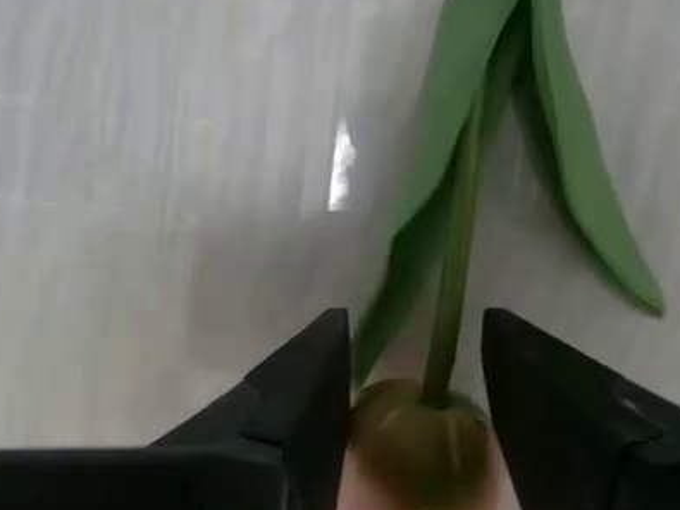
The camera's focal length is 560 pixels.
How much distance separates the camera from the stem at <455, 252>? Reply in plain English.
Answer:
The estimated depth of the stem at <455, 252> from the camera is 10.1 cm.
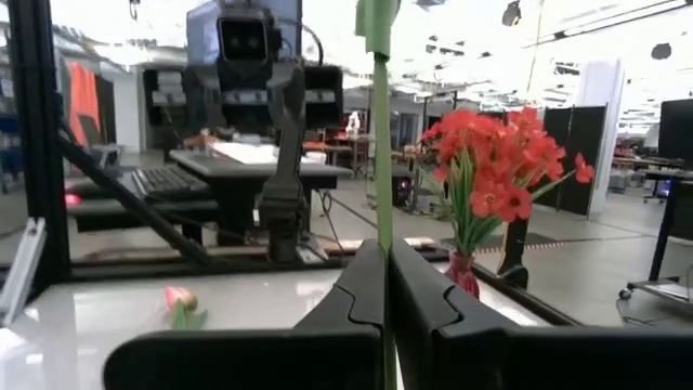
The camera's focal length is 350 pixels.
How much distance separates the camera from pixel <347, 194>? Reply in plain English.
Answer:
The estimated depth of pixel <347, 194> from the camera is 540.7 cm.
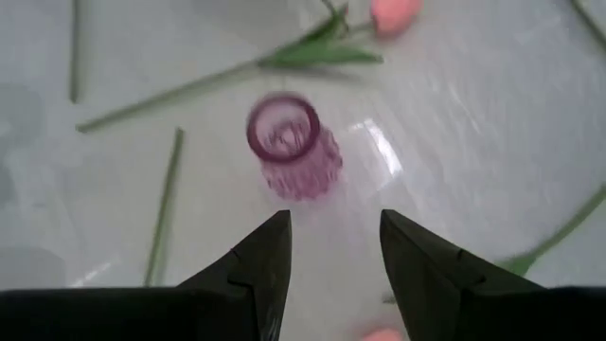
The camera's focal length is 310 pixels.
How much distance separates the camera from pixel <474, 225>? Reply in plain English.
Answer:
The estimated depth of pixel <474, 225> from the camera is 23.8 cm.
